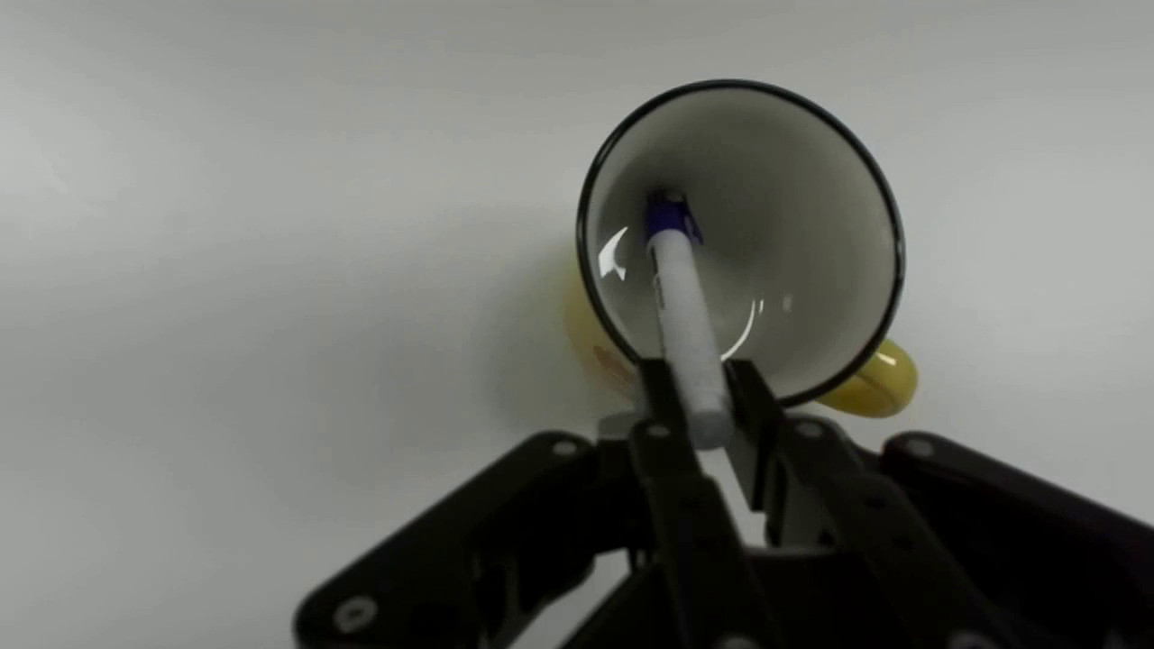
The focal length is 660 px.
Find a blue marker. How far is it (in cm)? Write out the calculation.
Pixel: (688, 312)
Opposite edges: (659, 325), (709, 315)
Size in pixels = √((709 − 659)² + (325 − 315)²) = 51 px
True size ≈ 1.3 cm
Distance from the camera = focal length × true size / size in pixels = 660 × 1.3 / 51 = 16.8 cm
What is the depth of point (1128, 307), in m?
0.293
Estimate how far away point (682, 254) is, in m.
0.204
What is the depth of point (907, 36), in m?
0.297
